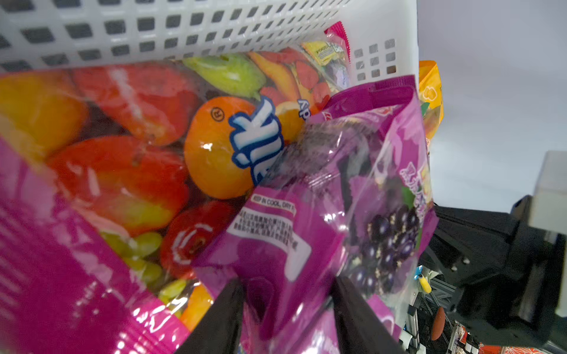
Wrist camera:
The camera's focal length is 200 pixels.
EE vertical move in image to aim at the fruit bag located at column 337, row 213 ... up
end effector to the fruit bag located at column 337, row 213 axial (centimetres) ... 0.7
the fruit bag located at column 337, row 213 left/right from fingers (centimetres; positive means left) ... -2.2
